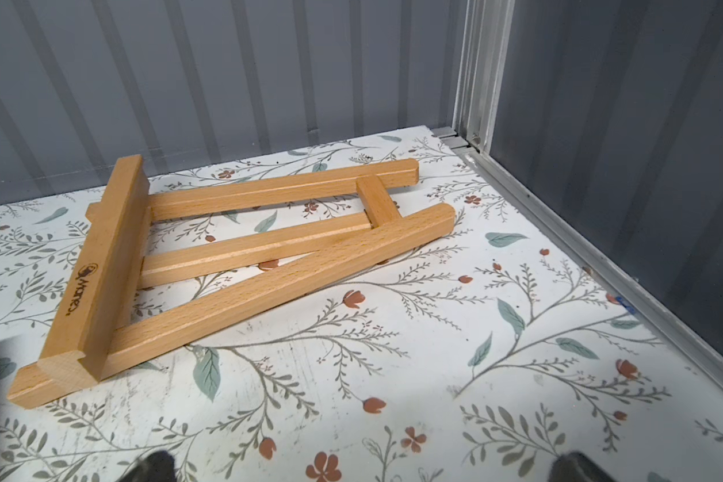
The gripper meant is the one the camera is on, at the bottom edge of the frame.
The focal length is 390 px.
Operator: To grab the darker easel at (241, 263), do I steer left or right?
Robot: To reach the darker easel at (241, 263), the hand has to go left.
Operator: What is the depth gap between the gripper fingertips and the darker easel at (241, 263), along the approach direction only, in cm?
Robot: The axial distance from the jaws to the darker easel at (241, 263) is 19.1 cm.
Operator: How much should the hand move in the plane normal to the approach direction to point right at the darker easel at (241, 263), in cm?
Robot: Aligning the claw with the darker easel at (241, 263) in gripper coordinates takes 9.8 cm to the left and 4.7 cm down.
